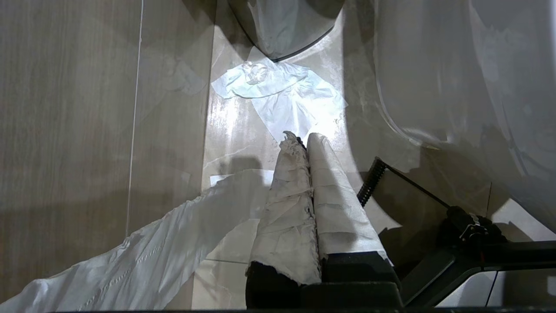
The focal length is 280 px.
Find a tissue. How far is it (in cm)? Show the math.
Position in the image: (282, 94)
Edge pixels: (261, 119), (303, 67)
Apparent size = √((303 − 261)² + (119 − 67)²) = 67 px
True size ≈ 12.9 cm
Distance = focal length × true size ÷ apparent size = 280 × 12.9 ÷ 67 = 53.9 cm
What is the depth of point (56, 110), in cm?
19.3
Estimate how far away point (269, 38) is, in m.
0.48
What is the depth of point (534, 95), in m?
0.18
